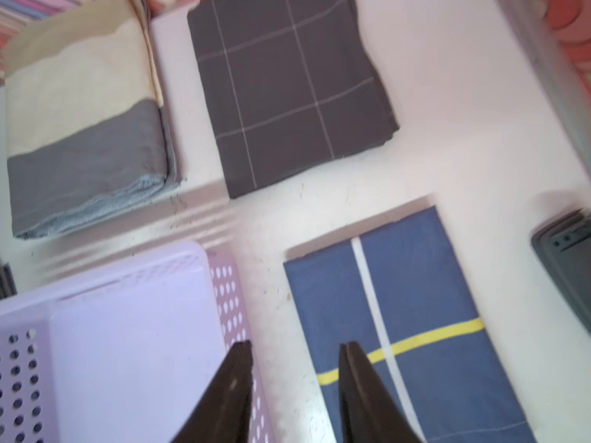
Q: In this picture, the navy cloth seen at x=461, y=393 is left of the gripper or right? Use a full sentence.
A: Horizontally, the navy cloth seen at x=461, y=393 is offset from the gripper to the right.
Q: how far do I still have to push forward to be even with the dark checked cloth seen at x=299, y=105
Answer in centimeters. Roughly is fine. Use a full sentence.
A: For the fingertips to be even with the dark checked cloth seen at x=299, y=105, the arm must advance 26 centimeters.
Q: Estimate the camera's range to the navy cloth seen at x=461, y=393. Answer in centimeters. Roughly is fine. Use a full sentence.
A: The distance between the camera and the navy cloth seen at x=461, y=393 comes out to 23 centimeters.
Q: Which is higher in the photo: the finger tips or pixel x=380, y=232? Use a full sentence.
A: Pixel x=380, y=232 is higher in the photo.
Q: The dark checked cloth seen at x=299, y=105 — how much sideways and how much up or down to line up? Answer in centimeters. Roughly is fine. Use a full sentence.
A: The horizontal and vertical correction to target the dark checked cloth seen at x=299, y=105 is 1 centimeter left and 5 centimeters up.
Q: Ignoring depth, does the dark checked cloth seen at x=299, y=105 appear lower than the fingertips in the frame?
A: No.
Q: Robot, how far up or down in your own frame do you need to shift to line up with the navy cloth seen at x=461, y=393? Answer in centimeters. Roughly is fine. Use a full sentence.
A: In the end effector frame, the vertical misalignment between the approach axis and the navy cloth seen at x=461, y=393 is 15 centimeters down.
